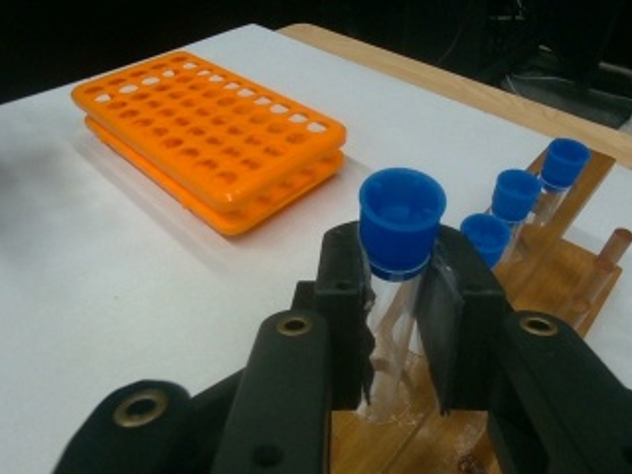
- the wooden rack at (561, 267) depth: 26 cm
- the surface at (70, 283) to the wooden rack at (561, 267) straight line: 33 cm
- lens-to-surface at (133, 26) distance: 102 cm
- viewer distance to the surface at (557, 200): 18 cm
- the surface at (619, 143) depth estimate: 42 cm
